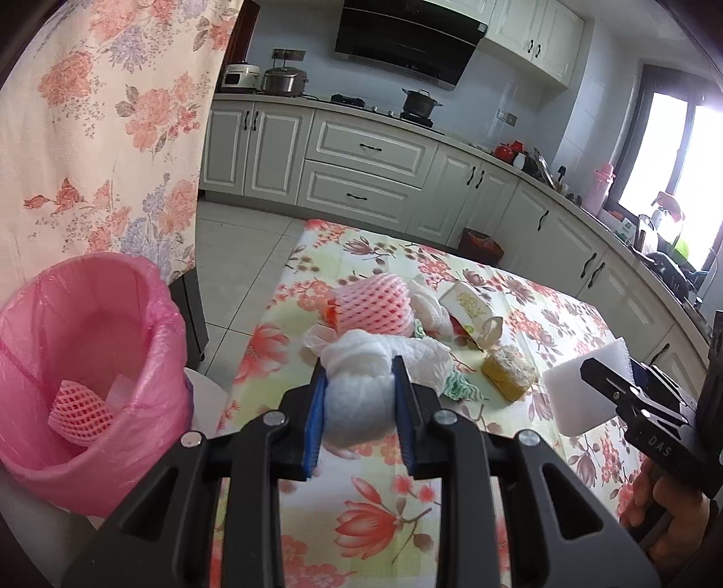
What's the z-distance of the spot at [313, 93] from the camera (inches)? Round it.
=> Depth: 65 in.
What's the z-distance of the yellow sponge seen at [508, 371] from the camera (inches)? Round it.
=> Depth: 11 in.
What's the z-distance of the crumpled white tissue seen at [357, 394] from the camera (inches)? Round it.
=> Depth: 4 in.
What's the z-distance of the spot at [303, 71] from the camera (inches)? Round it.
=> Depth: 55 in.
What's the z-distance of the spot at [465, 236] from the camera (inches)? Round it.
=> Depth: 65 in.
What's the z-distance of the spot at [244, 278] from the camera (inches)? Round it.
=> Depth: 49 in.
